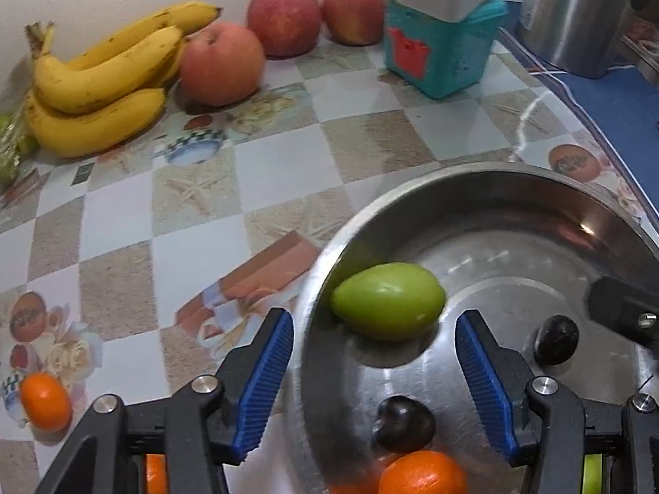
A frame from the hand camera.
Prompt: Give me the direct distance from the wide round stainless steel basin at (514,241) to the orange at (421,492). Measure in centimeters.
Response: 15.6 centimeters

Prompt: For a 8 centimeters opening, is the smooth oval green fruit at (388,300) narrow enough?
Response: yes

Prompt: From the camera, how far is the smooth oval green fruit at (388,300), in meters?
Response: 0.158 meters

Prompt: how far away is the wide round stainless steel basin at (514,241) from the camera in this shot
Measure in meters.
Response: 0.213 meters

